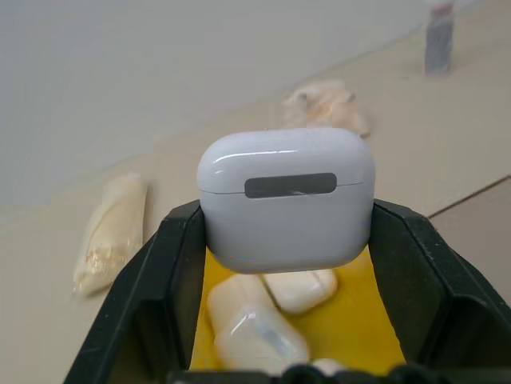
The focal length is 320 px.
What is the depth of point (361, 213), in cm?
8.6
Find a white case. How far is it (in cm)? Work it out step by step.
Position in the image: (286, 197)
Endpoints: (201, 206), (372, 196)
Size in the image = √((372 - 201)² + (206 - 196)²) = 171 px
Physical size ≈ 4.7 cm
Distance = focal length × physical size / size in the image = 320 × 4.7 / 171 = 8.8 cm
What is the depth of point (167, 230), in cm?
7.7
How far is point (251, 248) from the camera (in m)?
0.089
